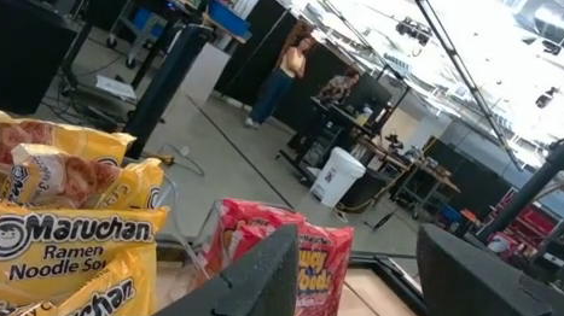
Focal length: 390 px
**Question:** What lateral correction lines the TCP up with the yellow packets located at x=38, y=241? Measure in centimeters. Roughly is fine. Answer in JSON. Use signs: + is right.
**Answer:** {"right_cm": -17}

**Question:** wrist camera vertical offset from the gripper axis to the yellow packets located at x=38, y=241
Measure in centimeters. Roughly is fine. Answer in JSON. Count down as positive.
**Answer:** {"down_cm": 5}

**Question:** Forward gap along the tool axis between gripper tips and the yellow packets located at x=38, y=241? Measure in centimeters. Roughly is fine. Answer in JSON.
**Answer:** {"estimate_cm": 9}

